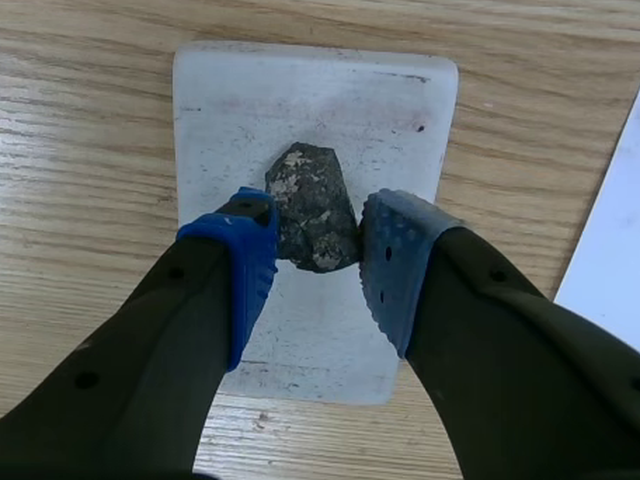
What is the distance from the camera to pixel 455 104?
0.432 feet

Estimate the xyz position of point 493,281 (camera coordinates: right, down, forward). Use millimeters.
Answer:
(31, 7, 102)

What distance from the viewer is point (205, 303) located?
3.98 inches

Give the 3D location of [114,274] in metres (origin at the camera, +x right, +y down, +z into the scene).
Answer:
(-0.060, 0.010, 0.158)

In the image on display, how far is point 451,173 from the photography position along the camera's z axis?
141 millimetres

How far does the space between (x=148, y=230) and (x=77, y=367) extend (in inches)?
3.05

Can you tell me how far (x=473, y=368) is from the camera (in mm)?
103

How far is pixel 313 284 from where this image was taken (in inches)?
5.62

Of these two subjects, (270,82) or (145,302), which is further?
(270,82)

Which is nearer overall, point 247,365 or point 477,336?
point 477,336

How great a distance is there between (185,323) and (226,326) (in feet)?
0.082

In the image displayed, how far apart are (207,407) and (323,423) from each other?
8.6cm

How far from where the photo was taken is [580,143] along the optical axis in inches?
5.40

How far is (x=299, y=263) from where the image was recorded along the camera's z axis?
0.472 feet

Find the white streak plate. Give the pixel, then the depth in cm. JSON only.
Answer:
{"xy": [302, 111], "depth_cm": 11.9}

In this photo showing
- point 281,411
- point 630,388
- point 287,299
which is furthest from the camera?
point 281,411

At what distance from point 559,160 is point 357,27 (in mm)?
60

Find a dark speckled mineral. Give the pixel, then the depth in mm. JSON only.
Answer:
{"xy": [308, 207], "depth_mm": 138}

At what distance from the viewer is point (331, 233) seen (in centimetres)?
14.0
